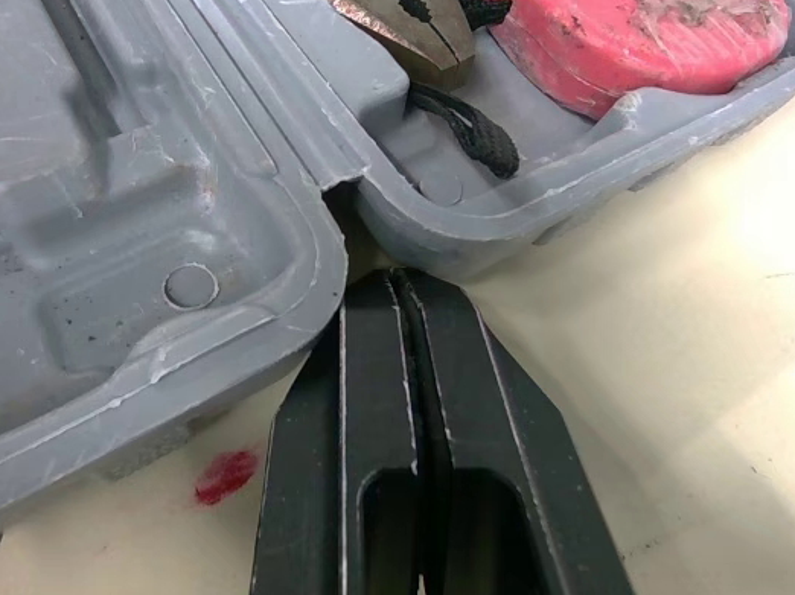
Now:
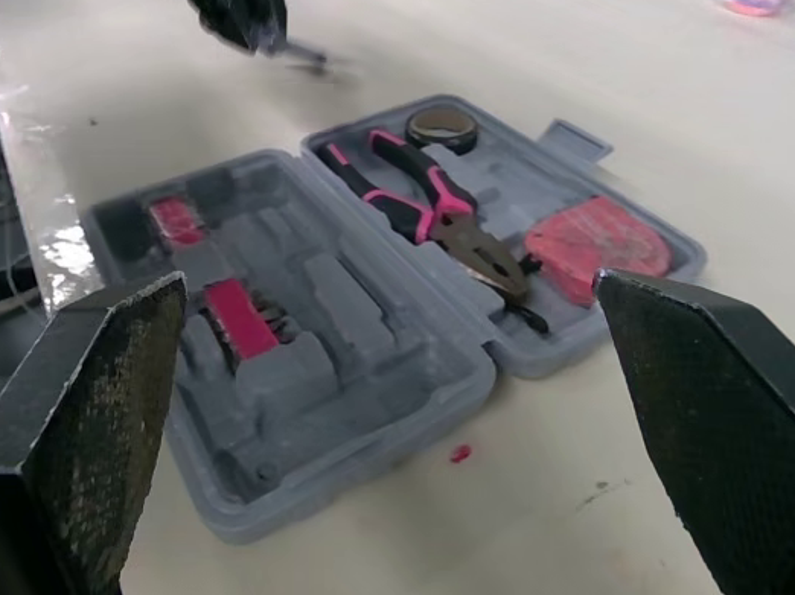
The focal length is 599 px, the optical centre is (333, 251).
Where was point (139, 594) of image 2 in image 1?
out of view
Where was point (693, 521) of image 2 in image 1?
on the gripper
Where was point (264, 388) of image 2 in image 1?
out of view
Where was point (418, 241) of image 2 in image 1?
out of view
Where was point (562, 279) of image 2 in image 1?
[552, 44]
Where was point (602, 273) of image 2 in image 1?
on the gripper
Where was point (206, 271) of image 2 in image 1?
out of view
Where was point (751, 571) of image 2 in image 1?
on the gripper
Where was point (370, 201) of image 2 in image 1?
out of view
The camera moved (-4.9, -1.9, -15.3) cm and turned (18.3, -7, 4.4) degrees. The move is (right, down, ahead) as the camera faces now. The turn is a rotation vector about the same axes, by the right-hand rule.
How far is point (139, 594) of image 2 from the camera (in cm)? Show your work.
Same point in image 1: out of view, so can't triangulate
Estimated depth ≈ 19.2 cm
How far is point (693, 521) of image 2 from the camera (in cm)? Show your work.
Same point in image 1: it moves with the camera, so can't triangulate
Estimated depth ≈ 7.5 cm
